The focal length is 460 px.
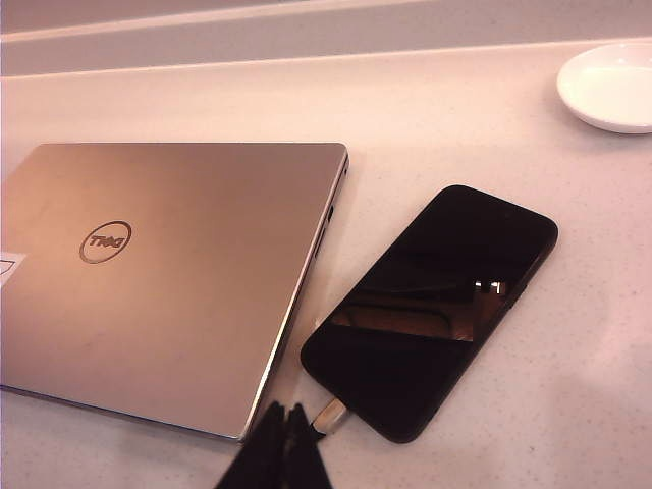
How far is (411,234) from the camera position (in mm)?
305

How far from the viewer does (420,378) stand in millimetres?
244

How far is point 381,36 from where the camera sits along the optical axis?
46.3cm

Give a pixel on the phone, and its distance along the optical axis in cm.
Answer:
(432, 311), 26.7 cm

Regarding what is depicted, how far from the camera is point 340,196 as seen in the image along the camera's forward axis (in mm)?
358

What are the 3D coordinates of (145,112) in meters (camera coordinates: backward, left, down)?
(-0.502, 0.201, -0.141)

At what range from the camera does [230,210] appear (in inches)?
13.41

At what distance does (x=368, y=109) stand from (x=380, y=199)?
0.382 ft

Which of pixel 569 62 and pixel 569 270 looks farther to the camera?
pixel 569 62

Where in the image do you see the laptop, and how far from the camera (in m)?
[162, 280], 0.311 m

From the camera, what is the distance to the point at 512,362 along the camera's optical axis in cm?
24.9

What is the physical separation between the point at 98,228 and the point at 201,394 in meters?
0.18

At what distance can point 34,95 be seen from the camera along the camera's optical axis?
1.933 ft

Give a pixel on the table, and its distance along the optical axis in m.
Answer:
(458, 123), 0.382 m

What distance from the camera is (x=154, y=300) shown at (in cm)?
30.1

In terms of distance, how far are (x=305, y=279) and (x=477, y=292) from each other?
0.10 meters

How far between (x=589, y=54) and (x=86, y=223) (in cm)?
42.1

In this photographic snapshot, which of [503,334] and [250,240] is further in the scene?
[250,240]

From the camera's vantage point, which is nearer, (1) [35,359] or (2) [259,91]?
(1) [35,359]

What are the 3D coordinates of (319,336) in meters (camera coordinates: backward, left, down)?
(-0.272, 0.007, 0.055)
